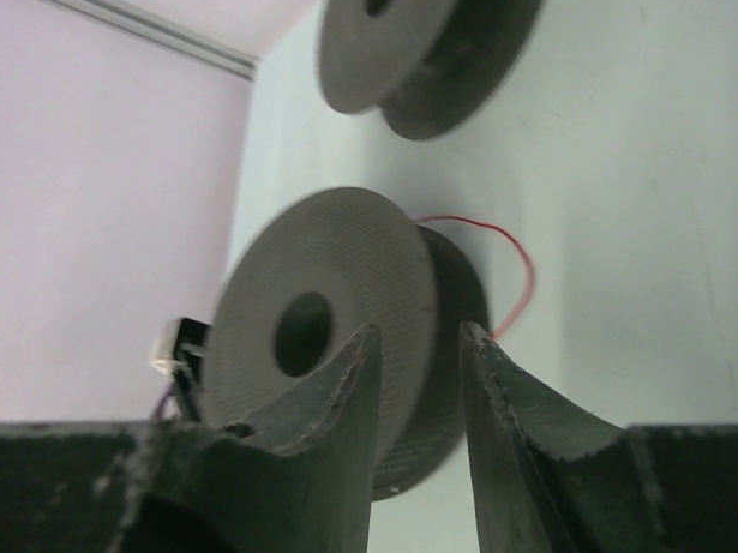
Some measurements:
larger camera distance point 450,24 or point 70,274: point 70,274
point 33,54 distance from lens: 28.0 in
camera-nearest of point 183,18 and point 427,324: point 427,324
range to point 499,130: 13.2 in
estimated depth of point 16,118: 27.4 in
